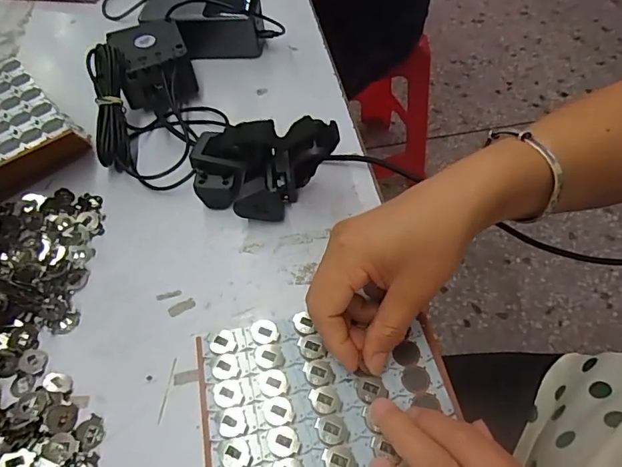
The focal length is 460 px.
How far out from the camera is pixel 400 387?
0.970 feet

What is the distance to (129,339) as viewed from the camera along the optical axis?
0.33 meters

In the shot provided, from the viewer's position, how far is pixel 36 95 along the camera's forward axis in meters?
0.41

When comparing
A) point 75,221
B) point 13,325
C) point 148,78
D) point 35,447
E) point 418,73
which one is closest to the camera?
point 35,447

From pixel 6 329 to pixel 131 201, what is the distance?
5.47 inches

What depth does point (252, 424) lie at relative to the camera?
0.939 feet

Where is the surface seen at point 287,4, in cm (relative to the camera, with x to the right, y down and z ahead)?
(-3.0, -29.2, 58.5)

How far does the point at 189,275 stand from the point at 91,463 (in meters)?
0.14

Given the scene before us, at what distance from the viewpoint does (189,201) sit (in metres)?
0.40

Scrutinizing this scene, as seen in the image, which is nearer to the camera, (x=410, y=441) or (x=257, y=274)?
(x=410, y=441)

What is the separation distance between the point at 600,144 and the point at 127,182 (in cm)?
37.6

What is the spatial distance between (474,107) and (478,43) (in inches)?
15.96

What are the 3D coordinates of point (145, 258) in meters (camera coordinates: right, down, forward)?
(-0.135, 0.020, 0.375)

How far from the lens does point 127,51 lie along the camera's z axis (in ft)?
1.47

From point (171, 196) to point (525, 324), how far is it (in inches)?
39.17

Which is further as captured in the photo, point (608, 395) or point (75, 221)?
point (75, 221)

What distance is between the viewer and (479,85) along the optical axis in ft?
5.53

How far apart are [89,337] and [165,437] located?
3.84 inches

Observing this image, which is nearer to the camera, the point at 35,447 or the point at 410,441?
the point at 410,441

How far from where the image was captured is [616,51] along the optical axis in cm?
169.6

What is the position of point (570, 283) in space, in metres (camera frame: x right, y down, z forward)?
(0.657, 0.127, 1.163)

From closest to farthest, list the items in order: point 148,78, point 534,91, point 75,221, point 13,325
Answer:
point 13,325 → point 75,221 → point 148,78 → point 534,91

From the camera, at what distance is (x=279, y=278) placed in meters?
0.35
